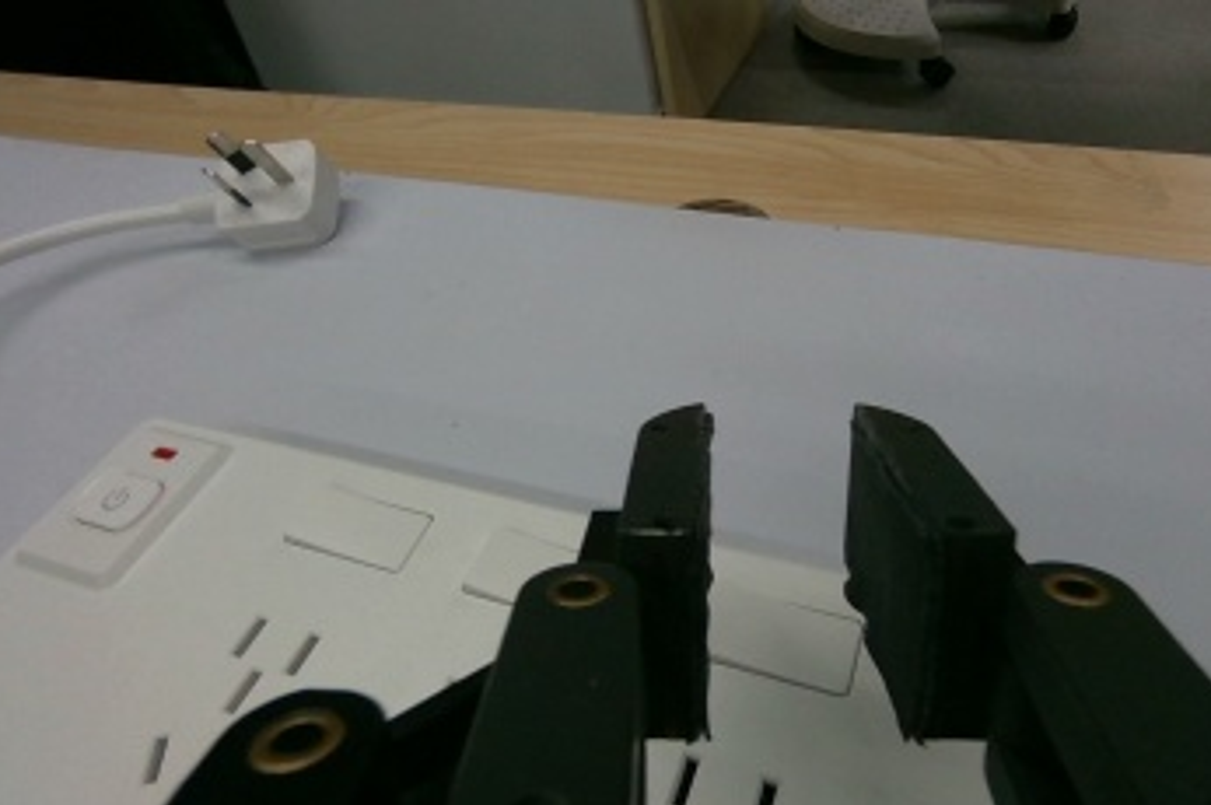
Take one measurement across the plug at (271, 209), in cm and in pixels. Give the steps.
True span ≈ 3.6 cm
Edge pixels: (271, 145), (271, 246)
Span in pixels = 246 − 145 = 101 px
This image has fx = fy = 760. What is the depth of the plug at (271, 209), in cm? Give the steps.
Depth = focal length × true span ÷ span in pixels = 760 × 3.6 ÷ 101 = 27.1 cm
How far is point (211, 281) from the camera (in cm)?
26.4
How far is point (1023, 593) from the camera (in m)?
0.071
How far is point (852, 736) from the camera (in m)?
0.117
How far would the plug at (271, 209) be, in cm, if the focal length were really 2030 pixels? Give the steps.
Depth = focal length × true span ÷ span in pixels = 2030 × 3.6 ÷ 101 = 72.4 cm
